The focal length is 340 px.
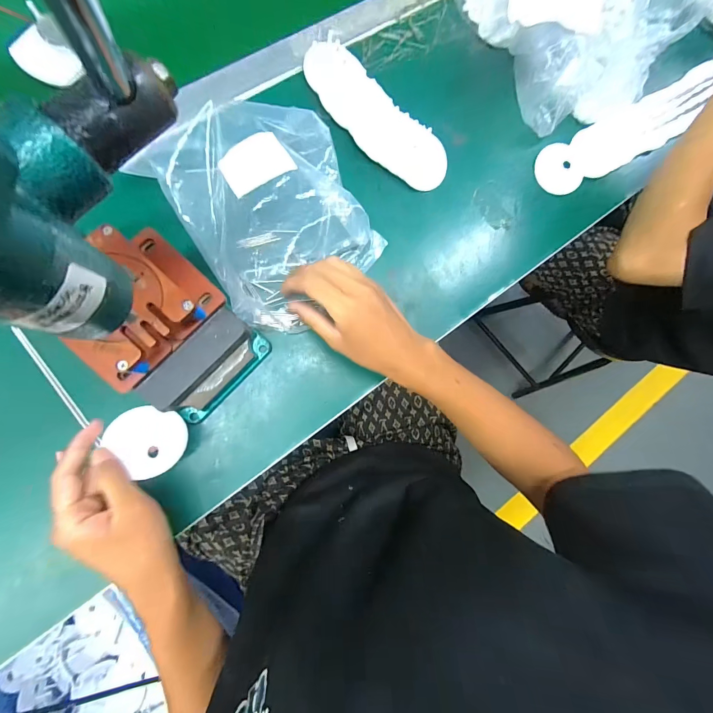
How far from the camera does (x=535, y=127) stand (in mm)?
421

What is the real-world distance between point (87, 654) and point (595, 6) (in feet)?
4.143

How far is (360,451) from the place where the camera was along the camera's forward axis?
503mm

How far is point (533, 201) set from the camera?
0.430 metres

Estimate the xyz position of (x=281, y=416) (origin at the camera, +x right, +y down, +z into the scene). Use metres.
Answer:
(-0.080, 0.064, 0.364)

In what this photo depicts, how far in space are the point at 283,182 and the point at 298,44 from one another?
0.746 feet

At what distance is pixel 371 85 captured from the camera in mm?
384

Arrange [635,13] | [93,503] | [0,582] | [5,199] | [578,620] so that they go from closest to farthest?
[5,199] < [578,620] < [93,503] < [0,582] < [635,13]

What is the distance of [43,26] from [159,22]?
0.675ft

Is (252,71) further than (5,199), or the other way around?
(252,71)

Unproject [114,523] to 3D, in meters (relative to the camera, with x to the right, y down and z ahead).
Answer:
(-0.187, 0.129, 0.263)

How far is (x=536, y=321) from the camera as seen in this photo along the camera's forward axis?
3.637 ft

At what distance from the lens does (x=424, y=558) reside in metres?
0.280

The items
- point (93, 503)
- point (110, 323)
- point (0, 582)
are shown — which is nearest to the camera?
point (110, 323)

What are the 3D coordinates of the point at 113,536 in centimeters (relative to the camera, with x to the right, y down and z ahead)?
(-18.6, 13.8, 26.1)

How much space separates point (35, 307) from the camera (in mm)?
125

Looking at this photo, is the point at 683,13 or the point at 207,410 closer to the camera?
the point at 207,410

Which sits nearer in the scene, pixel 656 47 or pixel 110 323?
pixel 110 323

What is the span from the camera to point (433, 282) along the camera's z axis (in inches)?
15.76

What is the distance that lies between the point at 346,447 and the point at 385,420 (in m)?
0.076

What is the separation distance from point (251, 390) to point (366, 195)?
0.250 m

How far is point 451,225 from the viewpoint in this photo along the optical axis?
407mm

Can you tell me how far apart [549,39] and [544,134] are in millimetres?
90
